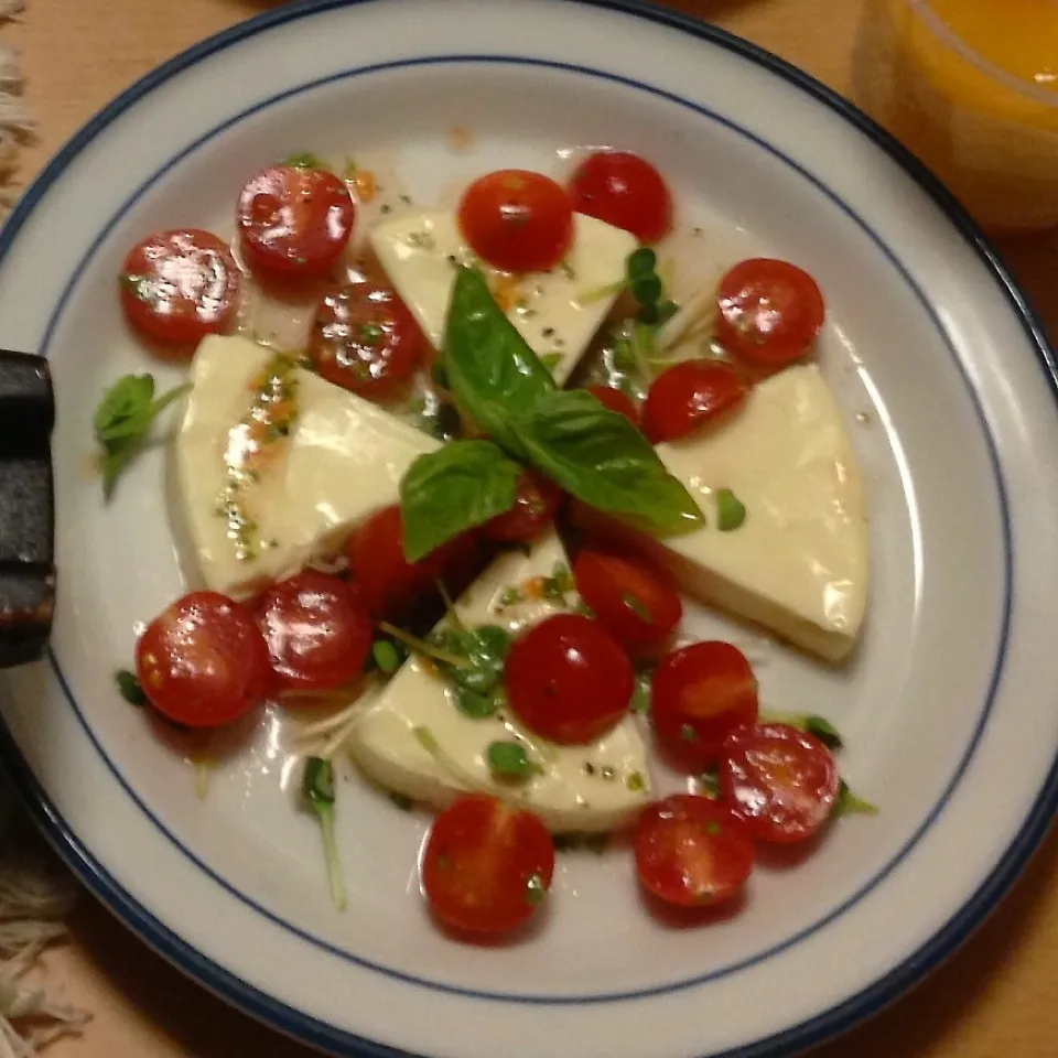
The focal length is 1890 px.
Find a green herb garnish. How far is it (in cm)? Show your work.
Pixel: (527, 439)
Endpoints: (447, 377), (694, 527)
Span in pixels = sqrt((694 - 447)^2 + (527 - 377)^2) = 289 px
Actual span: about 5.9 cm
Distance from the camera = focal length * actual span / span in pixels = 1890 * 5.9 / 289 = 38.6 cm
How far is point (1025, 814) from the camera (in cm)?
37.1
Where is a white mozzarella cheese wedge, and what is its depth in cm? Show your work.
Pixel: (466, 740)
Endpoints: (398, 671), (643, 803)
Span in pixels = sqrt((643 - 398)^2 + (803 - 671)^2) = 278 px
Actual span: about 5.6 cm
Distance from the camera = focal length * actual span / span in pixels = 1890 * 5.6 / 278 = 38.1 cm
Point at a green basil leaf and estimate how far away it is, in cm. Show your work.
Pixel: (604, 463)
Endpoints: (531, 410), (697, 527)
Span in pixels = sqrt((697 - 531)^2 + (527 - 410)^2) = 203 px
Actual span: about 4.1 cm
Distance from the camera = focal length * actual span / span in pixels = 1890 * 4.1 / 203 = 38.2 cm
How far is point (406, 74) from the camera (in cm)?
42.1
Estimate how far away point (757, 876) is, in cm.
38.2
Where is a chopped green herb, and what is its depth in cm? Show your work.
Pixel: (325, 817)
Endpoints: (313, 757), (341, 910)
Span in pixels = sqrt((341 - 313)^2 + (910 - 757)^2) = 156 px
Actual span: about 3.1 cm
Distance from the camera = focal length * actual span / span in pixels = 1890 * 3.1 / 156 = 37.6 cm
